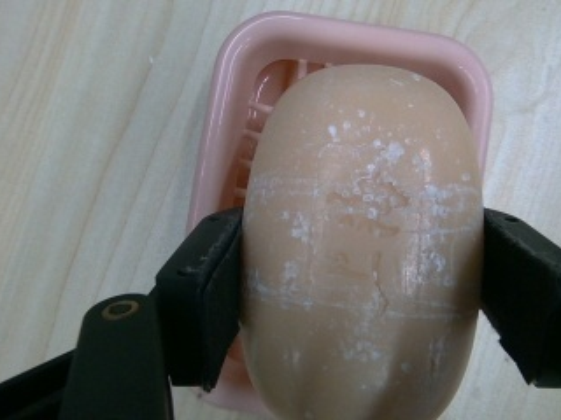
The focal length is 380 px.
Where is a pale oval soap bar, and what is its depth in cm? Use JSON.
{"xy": [362, 240], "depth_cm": 7.4}
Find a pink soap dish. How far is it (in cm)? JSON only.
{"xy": [281, 46], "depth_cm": 12.3}
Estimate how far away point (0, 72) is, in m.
0.147
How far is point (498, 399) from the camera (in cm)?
14.5
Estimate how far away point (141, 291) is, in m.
0.147
